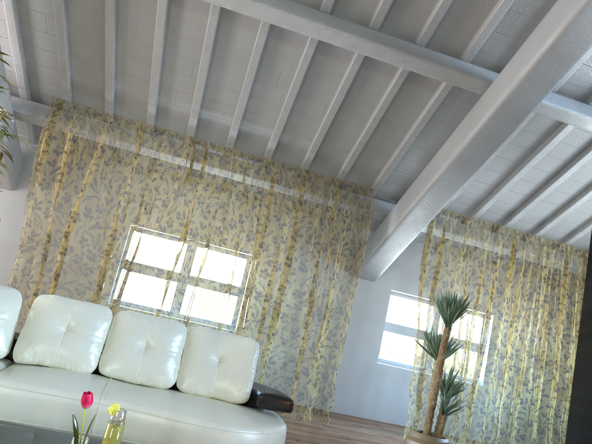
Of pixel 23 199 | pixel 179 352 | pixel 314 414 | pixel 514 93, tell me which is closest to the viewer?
pixel 179 352

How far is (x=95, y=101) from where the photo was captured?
17.3 feet

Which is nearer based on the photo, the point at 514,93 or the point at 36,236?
the point at 514,93

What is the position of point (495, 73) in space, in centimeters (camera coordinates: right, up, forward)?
(172, 128, 442)

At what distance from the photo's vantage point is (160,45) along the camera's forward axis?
4.58 metres

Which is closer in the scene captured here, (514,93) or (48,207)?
(514,93)

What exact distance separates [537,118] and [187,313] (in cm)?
749

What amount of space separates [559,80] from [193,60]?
3091 mm

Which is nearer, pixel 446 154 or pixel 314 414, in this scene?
pixel 446 154

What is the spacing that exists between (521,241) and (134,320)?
36.1 feet

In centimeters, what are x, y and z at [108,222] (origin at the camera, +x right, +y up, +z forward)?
(-405, -2, 1107)

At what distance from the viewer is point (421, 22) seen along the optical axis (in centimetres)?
421

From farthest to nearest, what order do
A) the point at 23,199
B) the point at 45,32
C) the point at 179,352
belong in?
the point at 23,199
the point at 45,32
the point at 179,352

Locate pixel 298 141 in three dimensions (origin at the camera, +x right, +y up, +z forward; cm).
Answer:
(2, 85, 546)

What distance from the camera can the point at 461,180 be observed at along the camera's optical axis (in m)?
4.84

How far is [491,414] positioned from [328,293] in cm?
464

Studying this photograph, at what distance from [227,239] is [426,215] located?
6.48 metres

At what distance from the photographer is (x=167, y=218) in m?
11.1

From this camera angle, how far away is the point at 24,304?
999cm

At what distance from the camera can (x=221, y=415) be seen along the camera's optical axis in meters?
2.85

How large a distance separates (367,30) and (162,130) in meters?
8.07

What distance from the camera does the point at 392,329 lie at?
6.63 metres

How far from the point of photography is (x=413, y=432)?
176 inches
